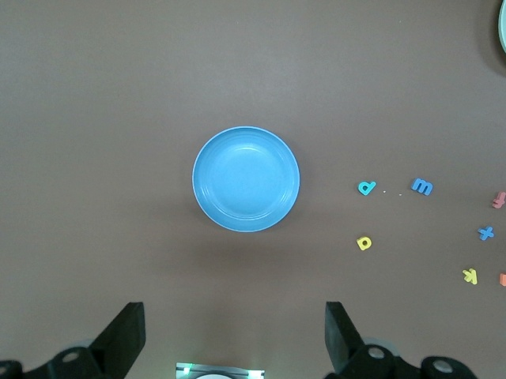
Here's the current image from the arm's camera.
<question>how far in front of the tool tip is the blue plate at <247, 178>, along the approach
(A) 14.6 centimetres
(B) 8.5 centimetres
(C) 42.4 centimetres
(D) 24.8 centimetres</question>
<answer>(C) 42.4 centimetres</answer>
<question>To have my jaws aim straight at the blue plate at <247, 178>, which way in my camera view: up or down?
(A) down
(B) up</question>
<answer>(B) up</answer>
